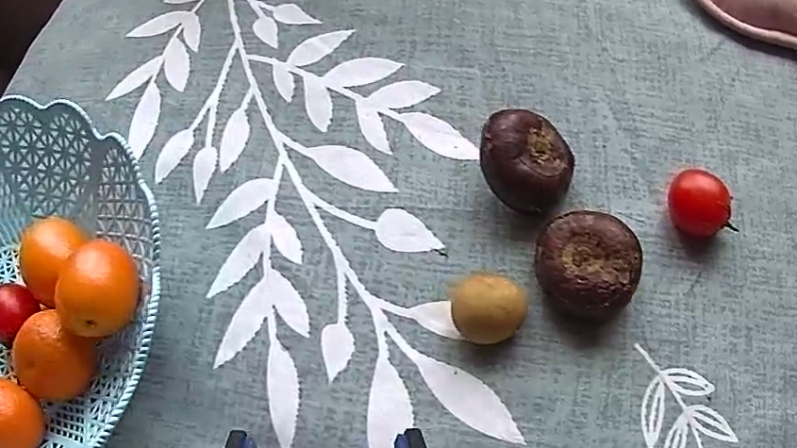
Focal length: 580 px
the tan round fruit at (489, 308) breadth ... 0.027 meters
